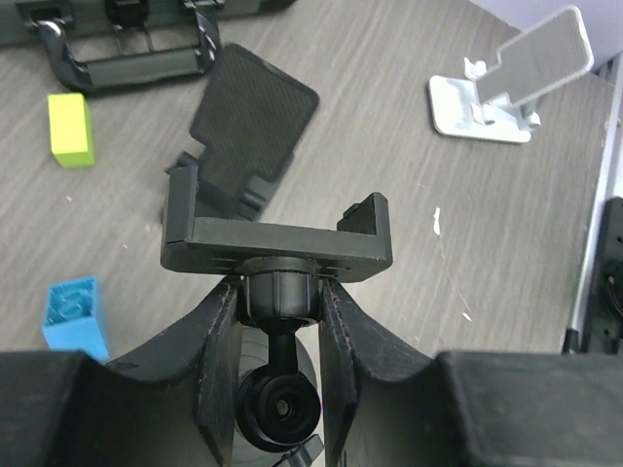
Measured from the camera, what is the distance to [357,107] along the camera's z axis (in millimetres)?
411

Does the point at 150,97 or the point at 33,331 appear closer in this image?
the point at 33,331

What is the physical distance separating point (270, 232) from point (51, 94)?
0.935 feet

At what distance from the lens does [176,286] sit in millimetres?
317

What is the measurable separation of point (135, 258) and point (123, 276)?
1.7 cm

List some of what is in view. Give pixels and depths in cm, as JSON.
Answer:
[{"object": "white stand", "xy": [515, 83], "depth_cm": 38.4}]

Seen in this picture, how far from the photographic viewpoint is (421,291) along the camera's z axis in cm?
37.3

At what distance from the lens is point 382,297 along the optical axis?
36.1cm

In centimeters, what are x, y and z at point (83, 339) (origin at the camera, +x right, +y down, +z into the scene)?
(-15.0, 6.9, 26.5)

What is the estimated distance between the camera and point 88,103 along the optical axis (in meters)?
0.34

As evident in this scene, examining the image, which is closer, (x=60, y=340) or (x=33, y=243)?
(x=60, y=340)

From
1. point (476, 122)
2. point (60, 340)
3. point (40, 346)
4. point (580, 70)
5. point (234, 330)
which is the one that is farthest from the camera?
point (476, 122)

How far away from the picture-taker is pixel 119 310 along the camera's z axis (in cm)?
30.1

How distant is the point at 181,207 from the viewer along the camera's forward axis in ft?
0.37

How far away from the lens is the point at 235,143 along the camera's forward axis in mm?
273

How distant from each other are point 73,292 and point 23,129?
0.468 ft

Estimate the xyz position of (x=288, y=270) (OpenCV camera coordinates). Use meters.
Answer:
(-0.007, 0.011, 0.121)

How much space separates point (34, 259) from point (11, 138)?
0.10 m
